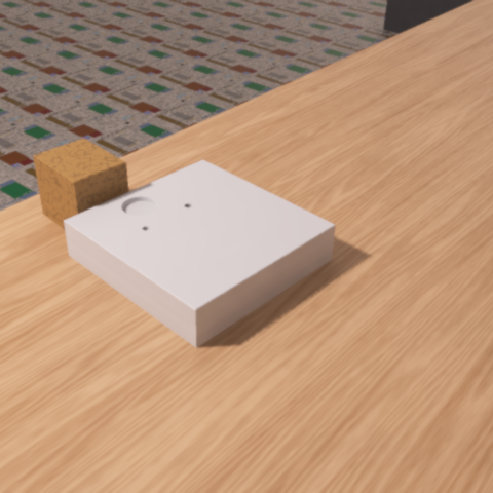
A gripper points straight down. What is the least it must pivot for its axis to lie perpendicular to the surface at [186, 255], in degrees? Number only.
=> 0
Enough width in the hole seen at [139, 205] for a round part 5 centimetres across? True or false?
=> false
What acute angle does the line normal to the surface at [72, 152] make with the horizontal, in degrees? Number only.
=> 90
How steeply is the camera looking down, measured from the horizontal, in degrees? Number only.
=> 35
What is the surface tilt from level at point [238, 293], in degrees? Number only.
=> 90
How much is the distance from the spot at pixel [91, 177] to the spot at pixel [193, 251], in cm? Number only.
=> 11
